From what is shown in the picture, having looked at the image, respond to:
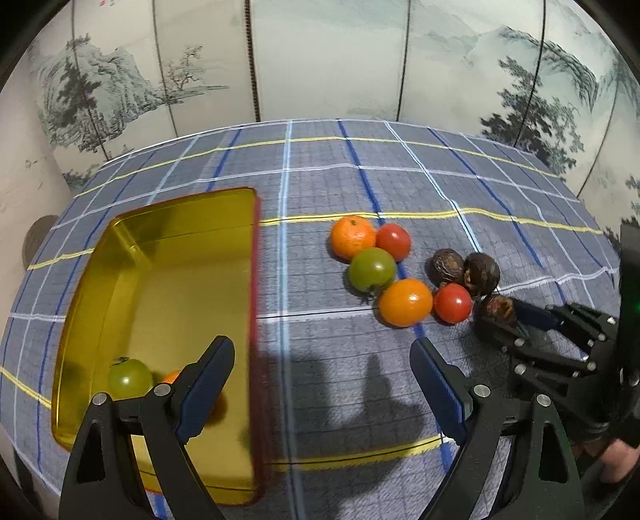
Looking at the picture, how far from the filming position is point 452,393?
0.223 feet

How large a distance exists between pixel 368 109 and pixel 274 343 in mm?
844

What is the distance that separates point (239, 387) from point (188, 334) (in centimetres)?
6.2

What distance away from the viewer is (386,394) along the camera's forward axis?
14.6 cm

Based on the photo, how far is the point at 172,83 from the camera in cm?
65.6

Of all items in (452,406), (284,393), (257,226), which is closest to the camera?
(452,406)

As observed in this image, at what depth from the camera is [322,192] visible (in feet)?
0.920

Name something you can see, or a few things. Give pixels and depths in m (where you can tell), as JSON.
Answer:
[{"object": "orange fruit", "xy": [172, 376]}, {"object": "painted folding screen", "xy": [320, 60], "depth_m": 0.567}, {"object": "green tomato", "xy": [130, 378], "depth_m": 0.118}, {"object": "blue checked tablecloth", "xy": [360, 168], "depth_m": 0.320}, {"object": "gold tin", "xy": [168, 248], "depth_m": 0.226}]

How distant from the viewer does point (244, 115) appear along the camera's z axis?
72.5 cm

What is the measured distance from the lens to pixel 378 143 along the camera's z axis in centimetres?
37.9

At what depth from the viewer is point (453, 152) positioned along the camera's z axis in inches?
15.06

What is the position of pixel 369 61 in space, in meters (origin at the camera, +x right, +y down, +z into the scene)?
(0.158, -0.672, 0.566)

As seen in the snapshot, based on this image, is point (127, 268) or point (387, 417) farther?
point (127, 268)

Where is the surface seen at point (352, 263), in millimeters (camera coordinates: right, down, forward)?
(24, -5, 185)

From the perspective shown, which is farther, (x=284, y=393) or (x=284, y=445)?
(x=284, y=393)

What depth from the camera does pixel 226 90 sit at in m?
0.657

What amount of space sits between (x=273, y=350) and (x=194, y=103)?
1.032 metres

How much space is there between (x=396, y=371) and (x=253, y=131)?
48.3cm
